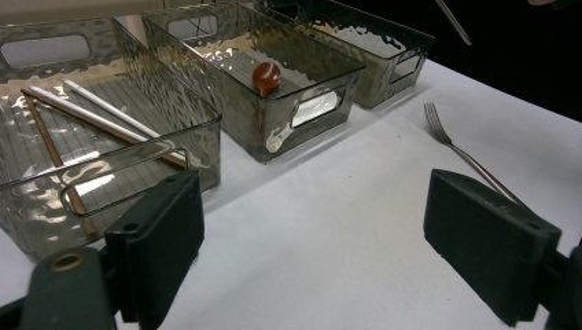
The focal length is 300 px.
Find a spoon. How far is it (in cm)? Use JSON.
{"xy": [268, 72], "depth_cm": 40.6}
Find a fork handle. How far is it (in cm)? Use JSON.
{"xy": [483, 172], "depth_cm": 34.7}
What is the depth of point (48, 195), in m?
0.18
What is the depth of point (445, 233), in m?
0.09
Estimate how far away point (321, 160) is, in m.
0.33
